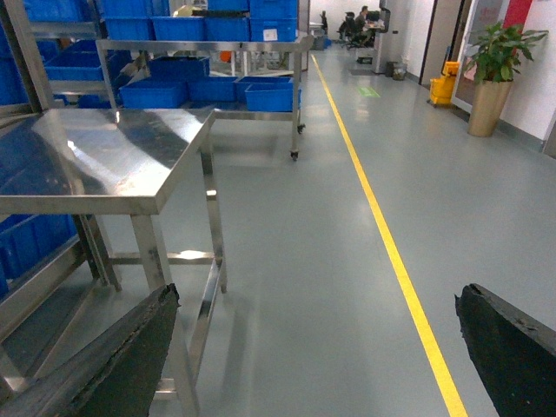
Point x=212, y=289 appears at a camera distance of 126 centimeters.
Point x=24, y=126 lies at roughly 98 centimeters from the camera.
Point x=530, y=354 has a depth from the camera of 8 centimeters.
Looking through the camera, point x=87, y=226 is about 133 centimeters away.
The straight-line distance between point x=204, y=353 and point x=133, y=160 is 79 centimeters.
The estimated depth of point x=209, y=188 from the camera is 124 centimeters.
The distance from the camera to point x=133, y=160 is 77 centimeters.
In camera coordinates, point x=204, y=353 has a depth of 126 centimeters.
